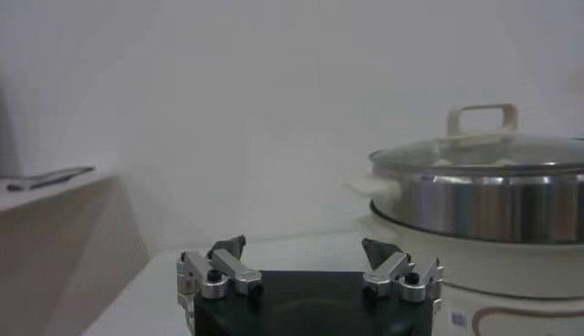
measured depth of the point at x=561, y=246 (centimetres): 26
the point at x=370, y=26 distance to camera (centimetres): 67
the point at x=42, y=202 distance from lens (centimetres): 68
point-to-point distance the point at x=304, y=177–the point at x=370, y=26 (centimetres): 37
